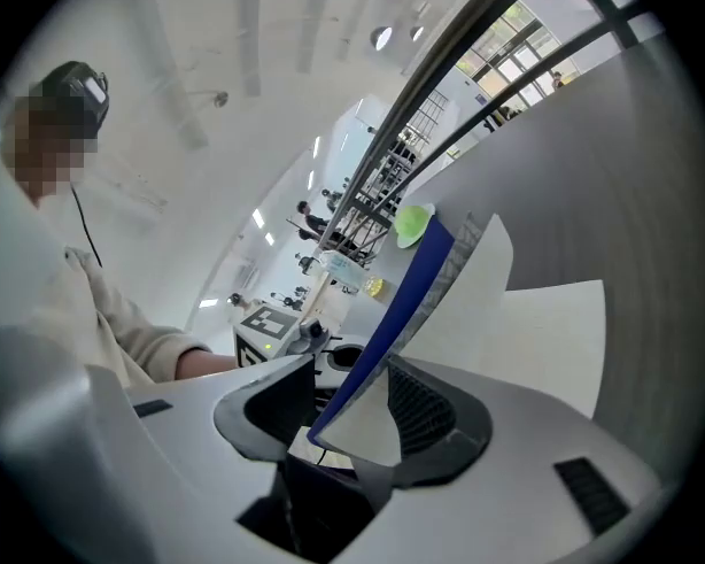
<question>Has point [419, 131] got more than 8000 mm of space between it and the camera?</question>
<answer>no</answer>
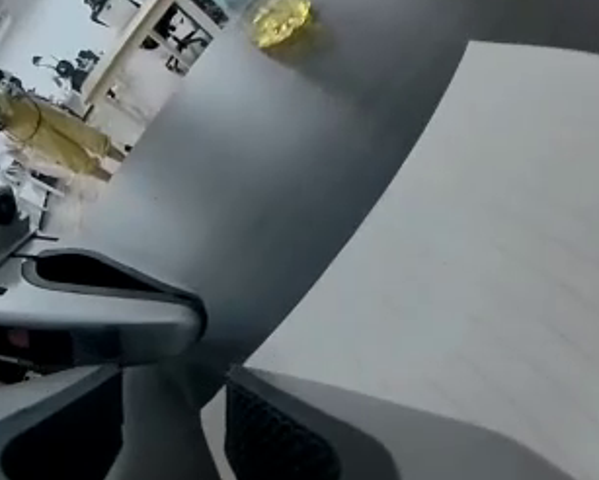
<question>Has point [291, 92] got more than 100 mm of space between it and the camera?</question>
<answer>yes</answer>
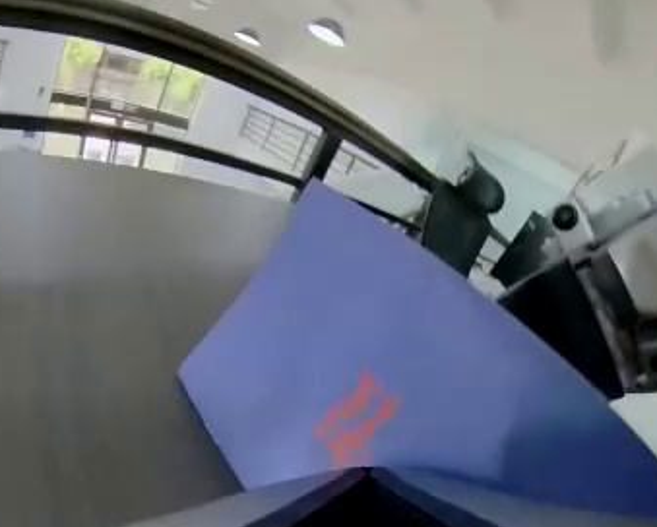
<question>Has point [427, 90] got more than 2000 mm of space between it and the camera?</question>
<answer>yes</answer>
